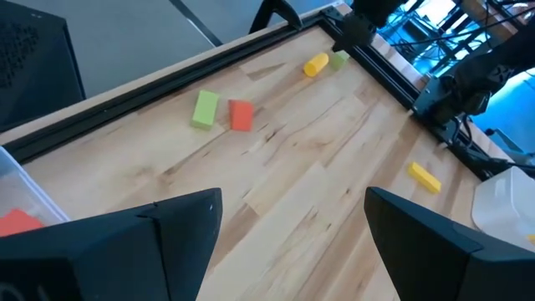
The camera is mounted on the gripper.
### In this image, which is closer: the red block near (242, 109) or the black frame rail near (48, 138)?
the black frame rail

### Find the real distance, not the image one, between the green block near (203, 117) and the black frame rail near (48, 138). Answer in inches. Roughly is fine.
~7 in

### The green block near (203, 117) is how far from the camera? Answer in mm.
~395 mm

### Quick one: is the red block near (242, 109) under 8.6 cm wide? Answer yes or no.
yes

